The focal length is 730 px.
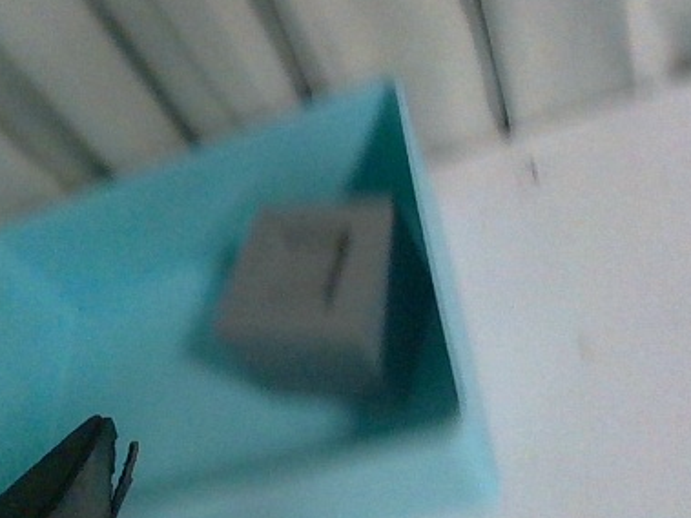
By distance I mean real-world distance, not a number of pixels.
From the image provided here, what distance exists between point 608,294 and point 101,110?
12.71 inches

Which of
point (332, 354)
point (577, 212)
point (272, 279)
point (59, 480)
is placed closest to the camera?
point (59, 480)

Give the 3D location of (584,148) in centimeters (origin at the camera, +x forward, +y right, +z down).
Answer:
(49.4, 16.1, -7.5)

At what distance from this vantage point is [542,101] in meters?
0.49

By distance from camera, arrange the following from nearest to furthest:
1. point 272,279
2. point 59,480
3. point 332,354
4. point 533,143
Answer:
1. point 59,480
2. point 332,354
3. point 272,279
4. point 533,143

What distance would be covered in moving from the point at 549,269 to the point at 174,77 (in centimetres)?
25.7

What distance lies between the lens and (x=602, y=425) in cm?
37.7

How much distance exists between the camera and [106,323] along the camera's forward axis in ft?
1.83

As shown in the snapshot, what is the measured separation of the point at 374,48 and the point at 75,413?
325 mm

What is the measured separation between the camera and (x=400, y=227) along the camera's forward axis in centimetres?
41.3

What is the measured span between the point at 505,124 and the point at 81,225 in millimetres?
305

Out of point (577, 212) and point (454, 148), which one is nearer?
point (577, 212)

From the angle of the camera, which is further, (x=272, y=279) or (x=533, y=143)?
(x=533, y=143)

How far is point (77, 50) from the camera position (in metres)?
0.41

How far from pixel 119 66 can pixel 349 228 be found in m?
0.17

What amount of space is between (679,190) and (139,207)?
347 mm

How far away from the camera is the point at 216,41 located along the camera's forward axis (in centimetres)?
41.6

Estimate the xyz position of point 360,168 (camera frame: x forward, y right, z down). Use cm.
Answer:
(47.6, 0.9, -5.9)

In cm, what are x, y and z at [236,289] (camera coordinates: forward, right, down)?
(41.0, -6.2, 1.7)

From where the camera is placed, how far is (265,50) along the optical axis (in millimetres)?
430

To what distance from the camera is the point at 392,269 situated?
38.8cm

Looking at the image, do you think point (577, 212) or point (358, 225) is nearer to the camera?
point (358, 225)

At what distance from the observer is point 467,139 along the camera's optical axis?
1.677 ft
